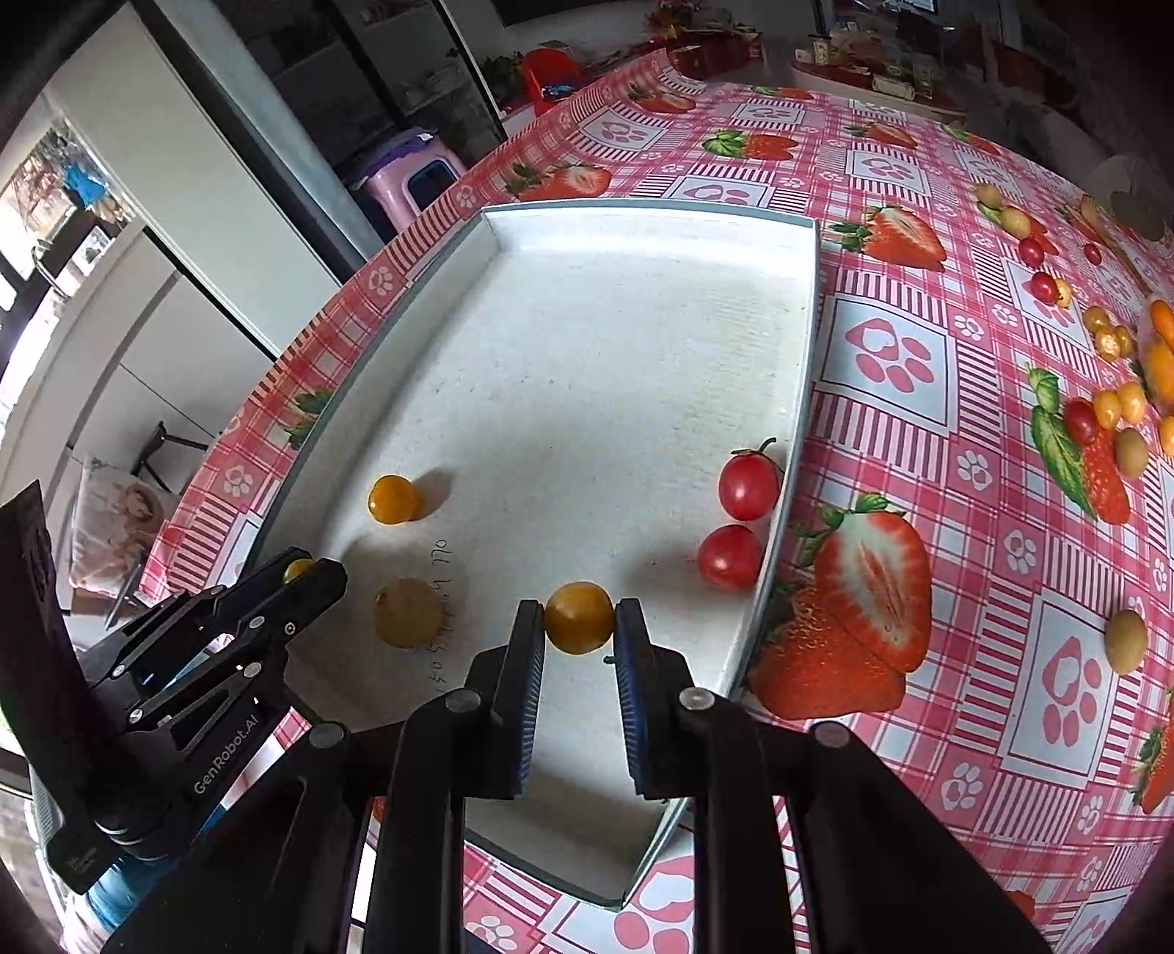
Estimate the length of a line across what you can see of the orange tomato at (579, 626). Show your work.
True size ≈ 2.1 cm
Edge pixels: (579, 581), (579, 654)
Size in the image = 654 - 581 = 73 px
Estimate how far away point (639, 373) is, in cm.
19.4
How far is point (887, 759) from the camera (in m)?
0.106
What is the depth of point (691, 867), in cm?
11.0
